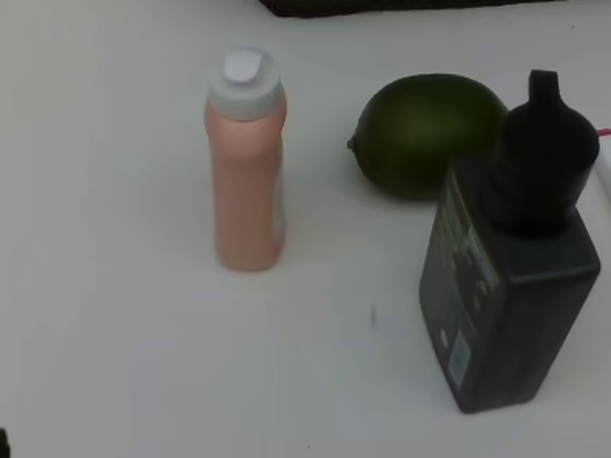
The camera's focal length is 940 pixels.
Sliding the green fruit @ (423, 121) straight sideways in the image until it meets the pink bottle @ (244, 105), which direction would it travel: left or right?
left
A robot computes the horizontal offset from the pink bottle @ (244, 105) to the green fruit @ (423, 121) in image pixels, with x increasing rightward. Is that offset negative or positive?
positive
